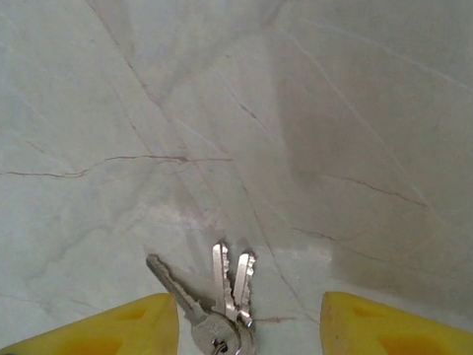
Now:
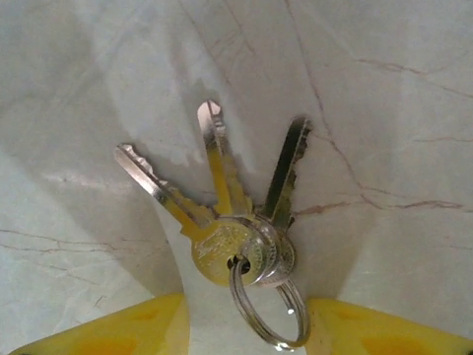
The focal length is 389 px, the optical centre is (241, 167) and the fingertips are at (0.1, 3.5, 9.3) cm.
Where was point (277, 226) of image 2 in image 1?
[247, 327]
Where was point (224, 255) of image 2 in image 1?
[211, 338]
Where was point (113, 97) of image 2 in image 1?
[147, 231]
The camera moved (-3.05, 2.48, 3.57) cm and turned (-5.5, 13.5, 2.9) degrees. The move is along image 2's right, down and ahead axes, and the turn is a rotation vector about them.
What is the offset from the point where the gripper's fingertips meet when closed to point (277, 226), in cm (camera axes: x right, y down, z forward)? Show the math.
In image 1: (247, 327)
Lens distortion: small
With the camera's turn undone = (247, 327) rotated by (5.5, -13.5, -2.9) degrees = (162, 290)
Shift in x = 162 - 277 = -115 px
Pixels from centre = 162 - 241 = -79 px
Depth = (focal length · move right - pixels from centre · move ahead) / shift = (389 · (-3.05) - (-79) · 3.57) / (-115) = (-1186.45 - (-282.03)) / (-115) = -904.42 / (-115) = 7.9 cm
Right of the camera = (x - centre x) · depth / focal length = (277 - 241) · 7.9 / 389 = 0.7 cm
Down from the camera = (y - centre y) · depth / focal length = (226 - 167) · 7.9 / 389 = 1.2 cm
From the fingertips = (right, down, depth) - fingertips = (0.7, 1.2, 7.9) - (0.1, 3.5, 9.3) = (0.6, -2.3, -1.4) cm
Between the fingers? no
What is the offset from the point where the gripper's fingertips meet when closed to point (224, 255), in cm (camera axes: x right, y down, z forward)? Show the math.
In image 1: (211, 338)
Lens distortion: small
With the camera's turn undone = (211, 338) rotated by (5.5, -13.5, -2.9) degrees = (126, 305)
Shift in x = 126 - 224 = -98 px
Pixels from centre = 126 - 241 = -115 px
Depth = (focal length · move right - pixels from centre · move ahead) / shift = (389 · (-3.05) - (-115) · 3.57) / (-98) = (-1186.45 - (-410.55)) / (-98) = -775.9 / (-98) = 7.9 cm
Right of the camera = (x - centre x) · depth / focal length = (224 - 241) · 7.9 / 389 = -0.3 cm
Down from the camera = (y - centre y) · depth / focal length = (255 - 167) · 7.9 / 389 = 1.8 cm
From the fingertips = (right, down, depth) - fingertips = (-0.3, 1.8, 7.9) - (0.1, 3.5, 9.3) = (-0.4, -1.7, -1.4) cm
Between the fingers? no
